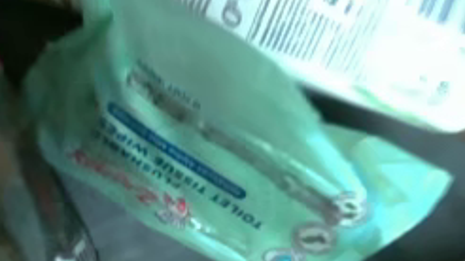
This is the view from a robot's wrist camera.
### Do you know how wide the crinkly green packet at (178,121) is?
0.065 metres

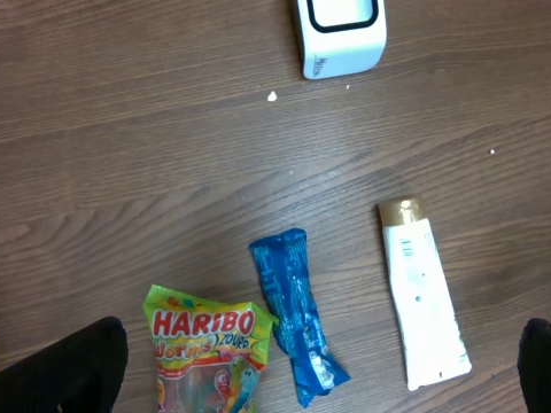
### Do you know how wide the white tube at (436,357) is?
0.058 metres

